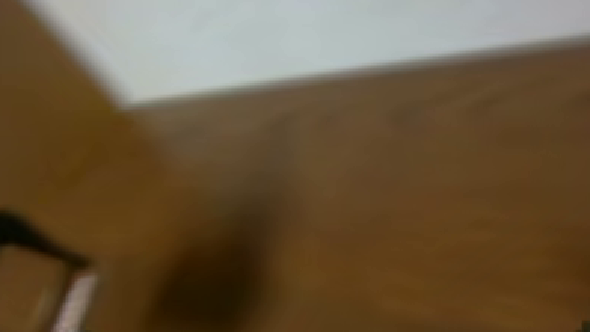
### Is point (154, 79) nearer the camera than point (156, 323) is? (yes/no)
no

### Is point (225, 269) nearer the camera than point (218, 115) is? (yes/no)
yes

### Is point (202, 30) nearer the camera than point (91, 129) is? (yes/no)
yes

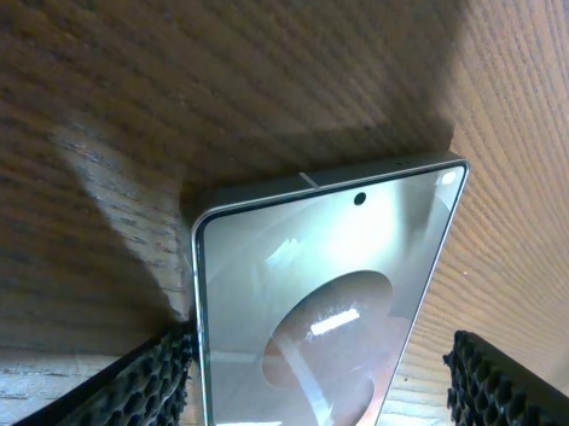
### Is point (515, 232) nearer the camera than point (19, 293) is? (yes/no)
no

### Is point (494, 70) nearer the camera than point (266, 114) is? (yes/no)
no

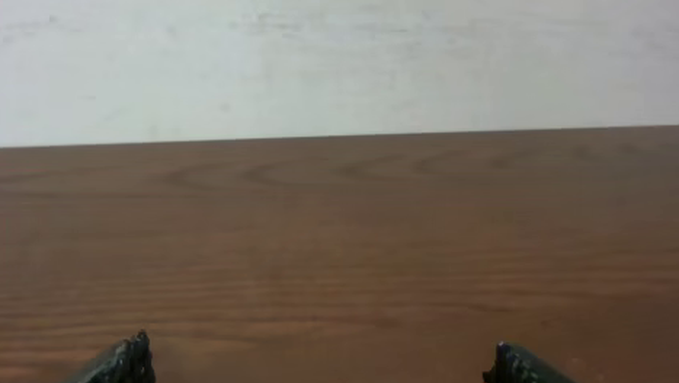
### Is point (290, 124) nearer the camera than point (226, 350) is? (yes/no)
no

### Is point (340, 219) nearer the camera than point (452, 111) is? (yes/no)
yes

